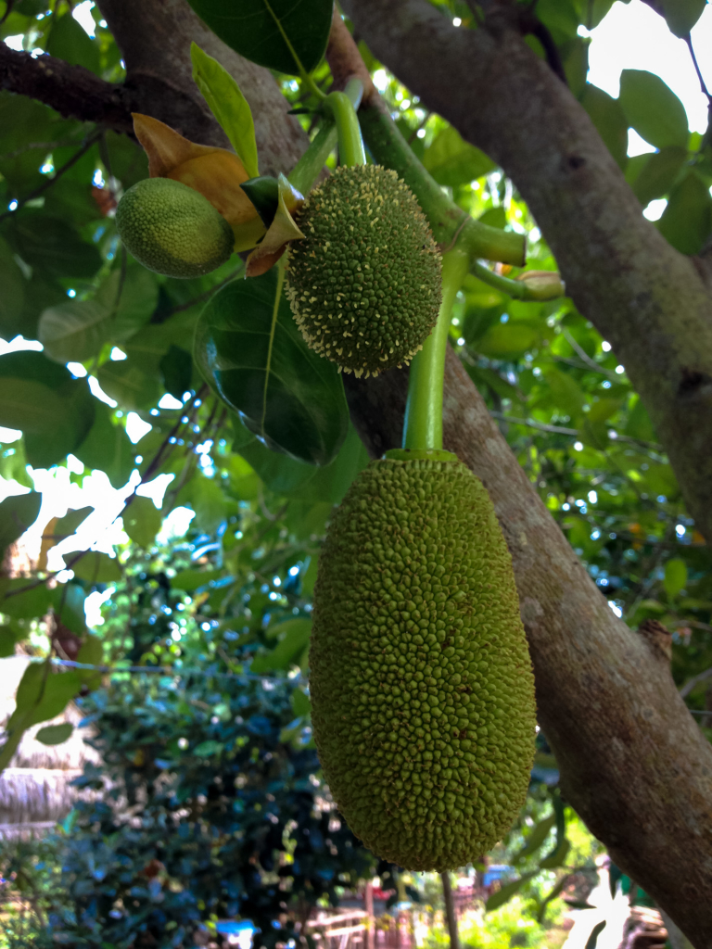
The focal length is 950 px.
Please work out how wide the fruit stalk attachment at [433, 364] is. 1.5 cm.
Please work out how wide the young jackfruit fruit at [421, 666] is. 9.3 cm.
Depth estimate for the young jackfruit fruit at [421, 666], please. 39.2 cm.
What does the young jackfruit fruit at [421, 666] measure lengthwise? 17.2 cm.
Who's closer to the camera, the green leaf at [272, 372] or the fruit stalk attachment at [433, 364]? The fruit stalk attachment.
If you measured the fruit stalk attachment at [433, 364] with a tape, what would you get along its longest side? 9.7 cm.
